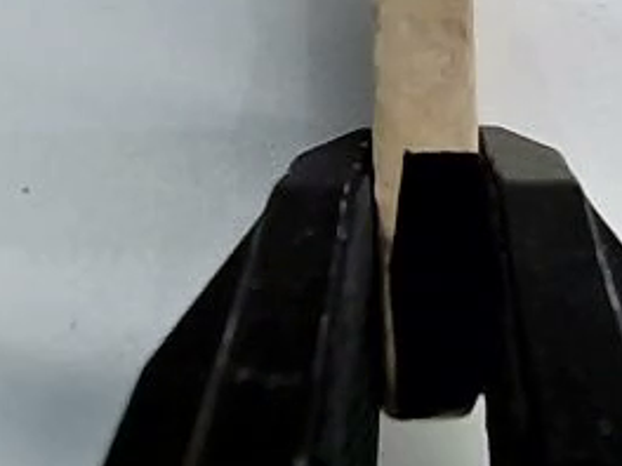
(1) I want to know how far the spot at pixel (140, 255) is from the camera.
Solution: The spot at pixel (140, 255) sits about 11.5cm away.
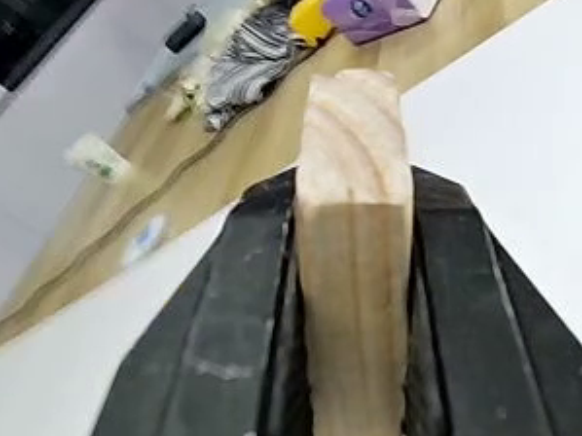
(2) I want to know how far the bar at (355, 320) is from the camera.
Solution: The bar at (355, 320) sits about 7.4cm away.
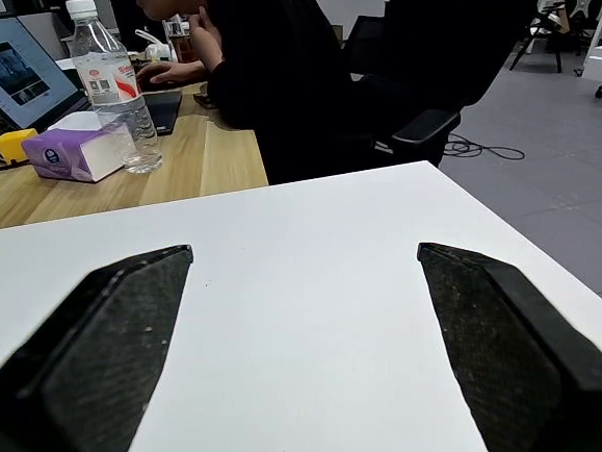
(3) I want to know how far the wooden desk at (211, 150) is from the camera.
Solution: The wooden desk at (211, 150) sits about 59.6cm away.
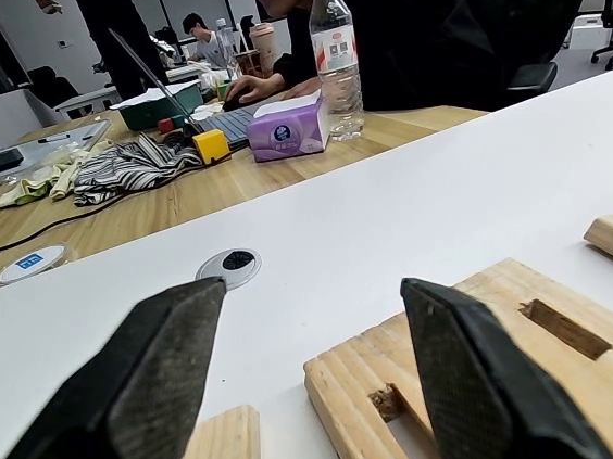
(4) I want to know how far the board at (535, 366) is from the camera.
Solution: The board at (535, 366) sits about 5.7cm away.
